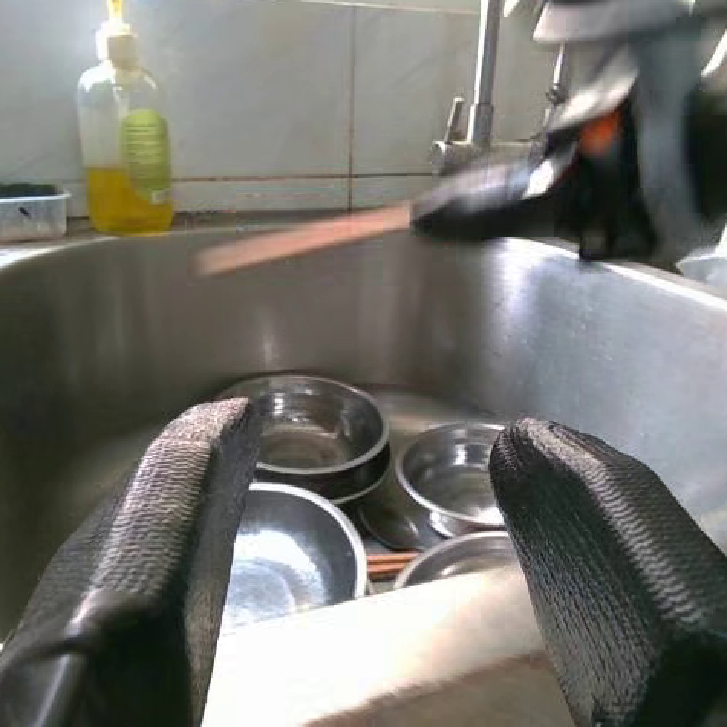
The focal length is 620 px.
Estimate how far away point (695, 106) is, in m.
0.195
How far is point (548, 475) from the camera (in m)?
0.086
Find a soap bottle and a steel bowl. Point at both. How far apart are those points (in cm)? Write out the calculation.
Soap bottle: pixel (124, 138), depth ≈ 49.1 cm
Steel bowl: pixel (325, 429), depth ≈ 59.0 cm
Offset in the image plane ≈ 28.8 cm
Depth offset = 59.0 - 49.1 = 9.9 cm
Total distance = sqrt(offset in the image plane^2 + depth offset^2) = sqrt(28.8^2 + 9.9^2) = 30.5 cm
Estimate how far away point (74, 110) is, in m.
0.530
